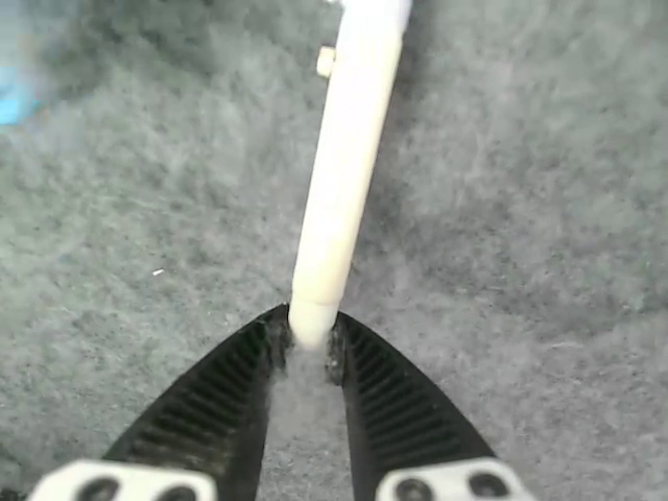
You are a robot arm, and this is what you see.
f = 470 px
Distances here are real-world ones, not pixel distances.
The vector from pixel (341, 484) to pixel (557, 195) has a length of 12.7 cm.
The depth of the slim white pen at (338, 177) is 10.2 cm.
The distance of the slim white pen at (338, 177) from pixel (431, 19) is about 4.0 cm.
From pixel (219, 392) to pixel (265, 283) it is 4.5 cm.
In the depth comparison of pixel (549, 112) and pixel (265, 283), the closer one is pixel (549, 112).
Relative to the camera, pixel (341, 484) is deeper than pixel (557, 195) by 5.4 cm.
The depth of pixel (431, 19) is 10.4 cm.
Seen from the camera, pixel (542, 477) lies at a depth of 16.9 cm.
